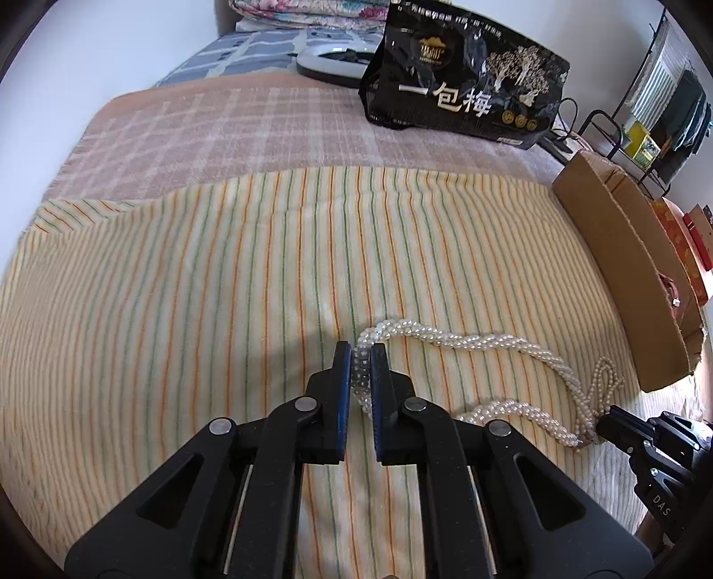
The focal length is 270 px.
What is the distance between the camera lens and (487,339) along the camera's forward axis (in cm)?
14.3

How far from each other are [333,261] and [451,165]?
5.97 inches

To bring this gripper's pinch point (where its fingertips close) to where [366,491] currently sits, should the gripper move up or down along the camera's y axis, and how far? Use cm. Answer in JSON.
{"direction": "down", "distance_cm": 6.2}

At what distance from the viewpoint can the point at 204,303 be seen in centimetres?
12.9

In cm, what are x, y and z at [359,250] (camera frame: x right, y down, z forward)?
(0.1, -1.8, 16.0)

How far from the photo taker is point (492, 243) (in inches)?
7.14

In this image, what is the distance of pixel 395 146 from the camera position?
226mm

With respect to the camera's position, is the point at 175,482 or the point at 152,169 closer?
the point at 175,482

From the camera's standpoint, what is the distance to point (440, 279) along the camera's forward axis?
16.0 cm

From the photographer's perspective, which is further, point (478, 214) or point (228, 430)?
point (478, 214)

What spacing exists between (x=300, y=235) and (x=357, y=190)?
56 mm

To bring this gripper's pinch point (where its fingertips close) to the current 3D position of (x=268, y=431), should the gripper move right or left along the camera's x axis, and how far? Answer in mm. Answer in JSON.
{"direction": "left", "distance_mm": 24}

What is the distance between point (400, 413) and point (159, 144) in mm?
294

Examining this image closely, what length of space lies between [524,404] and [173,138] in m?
0.354

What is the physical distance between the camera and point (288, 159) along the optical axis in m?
0.195

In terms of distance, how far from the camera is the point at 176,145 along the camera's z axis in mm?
192

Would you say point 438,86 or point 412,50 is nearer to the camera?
point 412,50

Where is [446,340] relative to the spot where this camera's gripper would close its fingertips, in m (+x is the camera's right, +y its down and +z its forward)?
(0.047, -0.003, 0.008)

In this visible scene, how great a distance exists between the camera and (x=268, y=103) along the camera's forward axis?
0.799 feet

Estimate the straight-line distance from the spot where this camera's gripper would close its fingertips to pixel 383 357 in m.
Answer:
0.026

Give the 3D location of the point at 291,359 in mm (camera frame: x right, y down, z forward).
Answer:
(-32, 37, 125)

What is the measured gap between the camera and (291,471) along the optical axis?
0.050 metres

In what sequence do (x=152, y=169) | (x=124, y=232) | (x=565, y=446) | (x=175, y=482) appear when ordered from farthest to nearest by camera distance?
1. (x=152, y=169)
2. (x=124, y=232)
3. (x=565, y=446)
4. (x=175, y=482)

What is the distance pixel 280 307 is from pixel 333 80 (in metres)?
0.312

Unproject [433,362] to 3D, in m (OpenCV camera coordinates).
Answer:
(0.039, 0.042, 0.134)

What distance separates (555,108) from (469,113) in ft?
0.438

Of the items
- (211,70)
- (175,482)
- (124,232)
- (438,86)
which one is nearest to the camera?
(175,482)
